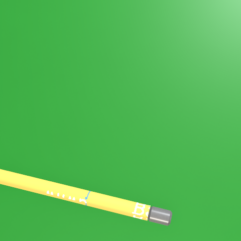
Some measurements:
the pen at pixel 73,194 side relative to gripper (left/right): Left.
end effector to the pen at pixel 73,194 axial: 3.9 centimeters.
